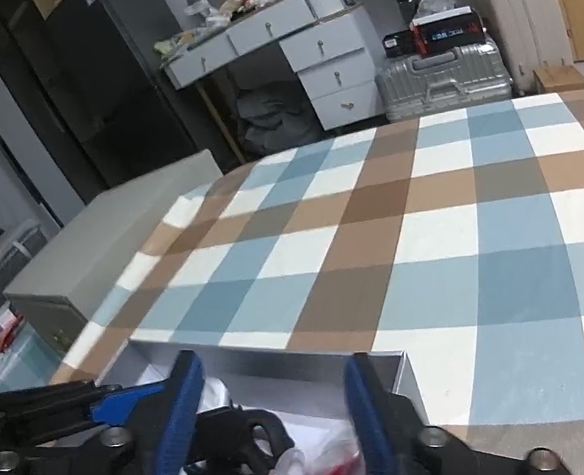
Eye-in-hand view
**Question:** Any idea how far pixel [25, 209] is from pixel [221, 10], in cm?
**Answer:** Estimated: 245.6 centimeters.

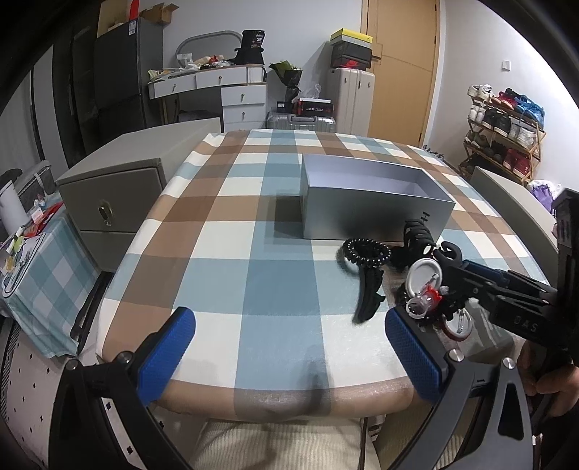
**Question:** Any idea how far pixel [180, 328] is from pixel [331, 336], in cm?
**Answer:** Estimated: 11.3 centimeters.

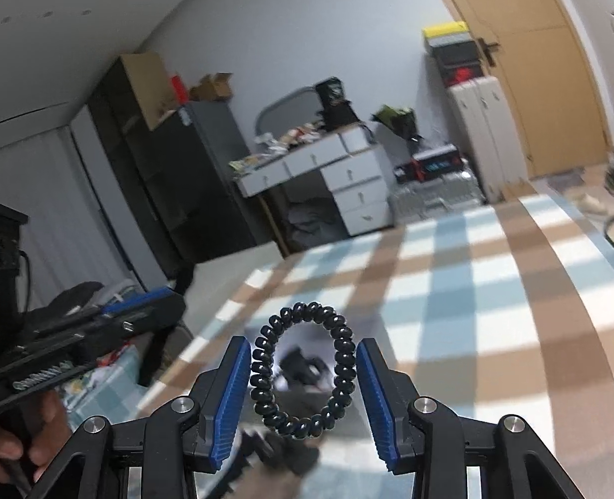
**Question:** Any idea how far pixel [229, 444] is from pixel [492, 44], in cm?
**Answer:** Estimated: 230.8 centimeters.

